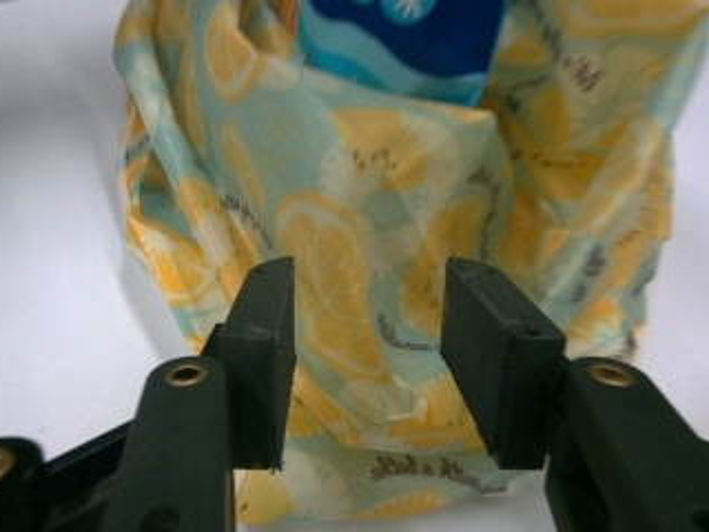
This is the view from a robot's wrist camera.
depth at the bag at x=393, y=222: 131 mm.
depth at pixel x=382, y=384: 130 mm.
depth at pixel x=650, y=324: 185 mm.
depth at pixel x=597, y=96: 129 mm.
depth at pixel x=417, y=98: 137 mm.
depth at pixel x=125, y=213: 196 mm.
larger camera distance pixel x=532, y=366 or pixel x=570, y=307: Pixel x=570, y=307.
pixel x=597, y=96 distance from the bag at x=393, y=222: 63 mm.
